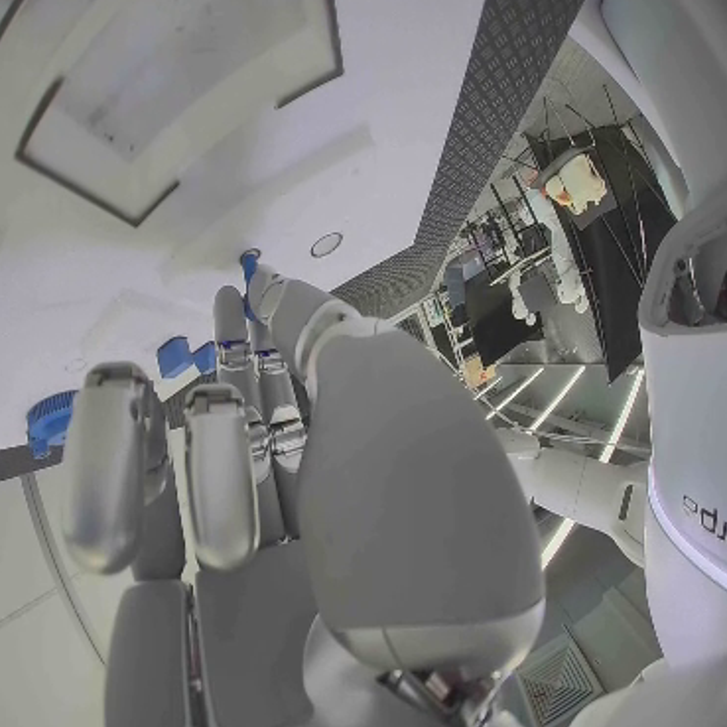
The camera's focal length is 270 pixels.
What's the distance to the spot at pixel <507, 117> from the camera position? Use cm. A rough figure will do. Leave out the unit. 13
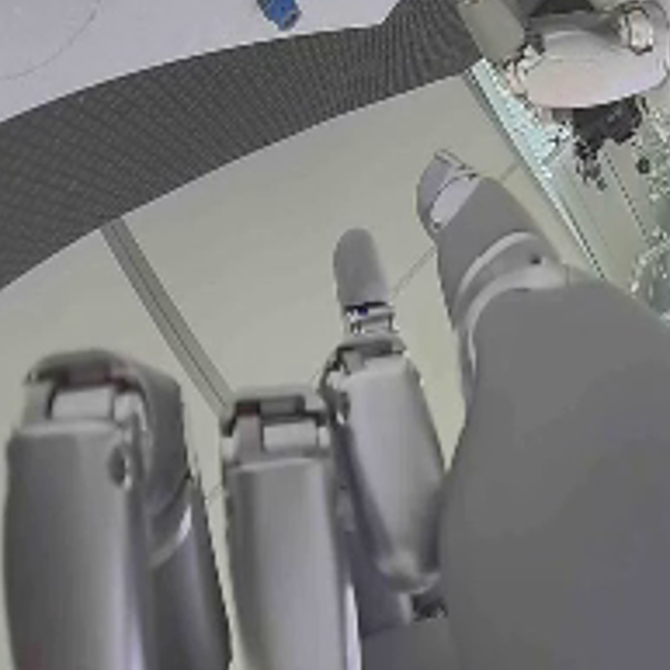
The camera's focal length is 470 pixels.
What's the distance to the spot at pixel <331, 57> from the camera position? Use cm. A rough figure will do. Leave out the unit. 38
